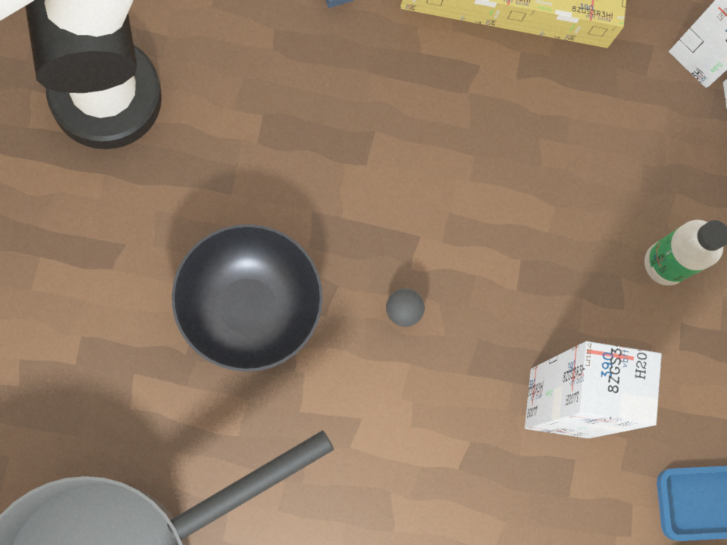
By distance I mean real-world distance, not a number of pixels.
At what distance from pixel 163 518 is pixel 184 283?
9.78 inches

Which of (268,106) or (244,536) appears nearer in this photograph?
(244,536)

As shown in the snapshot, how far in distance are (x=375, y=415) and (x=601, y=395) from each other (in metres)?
0.277

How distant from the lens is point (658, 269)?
3.851ft

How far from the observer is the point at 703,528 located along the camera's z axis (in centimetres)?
114.1

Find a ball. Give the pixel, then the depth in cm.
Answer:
(405, 307), 112.2 cm

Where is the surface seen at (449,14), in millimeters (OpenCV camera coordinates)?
(103, -309, 1240)

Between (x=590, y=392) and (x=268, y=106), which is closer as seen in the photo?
(x=590, y=392)

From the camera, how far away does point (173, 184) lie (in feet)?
3.837

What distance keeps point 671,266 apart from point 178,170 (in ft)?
1.844

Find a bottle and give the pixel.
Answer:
[686,251]

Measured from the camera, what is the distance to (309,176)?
118.8 cm

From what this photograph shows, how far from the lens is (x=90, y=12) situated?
91.2 cm

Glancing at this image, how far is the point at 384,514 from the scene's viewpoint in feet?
3.652

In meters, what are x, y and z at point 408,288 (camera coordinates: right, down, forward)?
(0.050, 0.018, 1.140)

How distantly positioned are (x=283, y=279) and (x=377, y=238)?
0.390 feet

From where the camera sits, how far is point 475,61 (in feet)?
4.068

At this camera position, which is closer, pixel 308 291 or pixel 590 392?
pixel 590 392

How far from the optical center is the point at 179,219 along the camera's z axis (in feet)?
3.811
